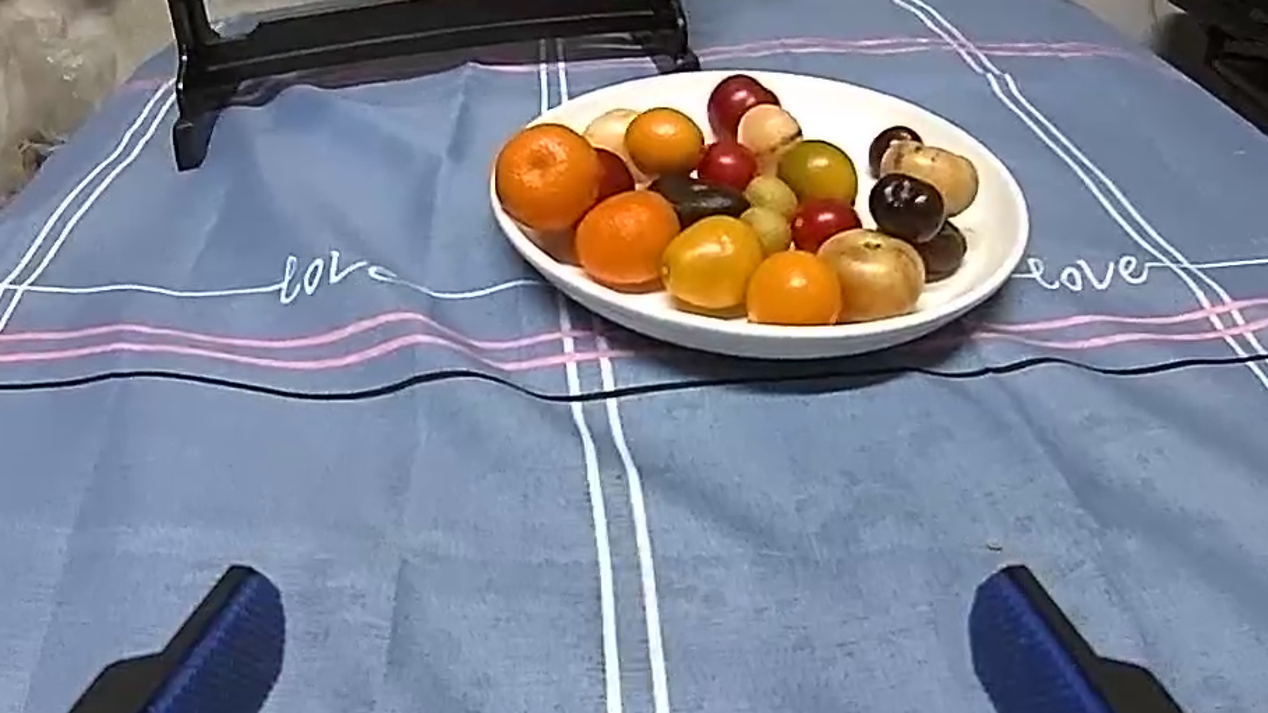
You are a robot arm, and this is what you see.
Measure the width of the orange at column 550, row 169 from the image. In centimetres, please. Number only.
4.6
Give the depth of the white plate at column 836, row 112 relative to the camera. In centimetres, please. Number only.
48.1
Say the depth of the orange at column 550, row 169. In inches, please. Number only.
14.3
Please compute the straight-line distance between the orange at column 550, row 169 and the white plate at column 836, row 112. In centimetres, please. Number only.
20.3
